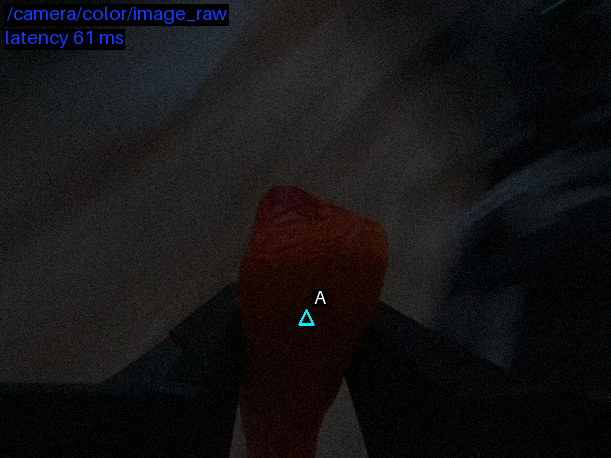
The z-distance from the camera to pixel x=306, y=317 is 7.9 cm.
